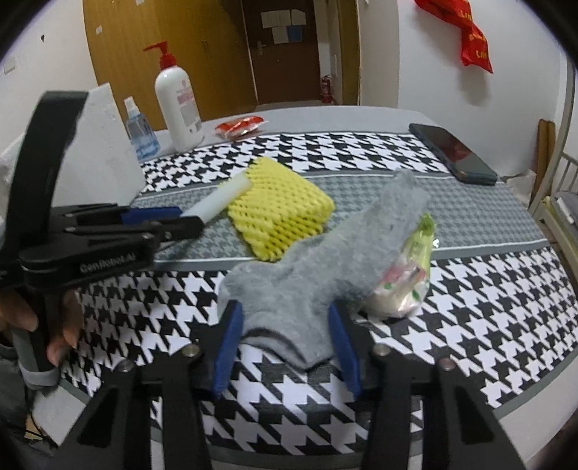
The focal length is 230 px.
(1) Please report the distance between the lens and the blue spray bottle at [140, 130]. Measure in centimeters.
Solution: 32.8 centimeters
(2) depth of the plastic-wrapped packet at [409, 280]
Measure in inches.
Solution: 4.5 inches
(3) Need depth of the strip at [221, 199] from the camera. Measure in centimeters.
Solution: 19.1 centimeters
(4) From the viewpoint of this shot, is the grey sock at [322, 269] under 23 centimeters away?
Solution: yes
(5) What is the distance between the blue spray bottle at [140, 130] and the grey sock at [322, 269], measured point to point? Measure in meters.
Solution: 0.415 meters
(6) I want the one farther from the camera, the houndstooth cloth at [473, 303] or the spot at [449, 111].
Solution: the spot at [449, 111]
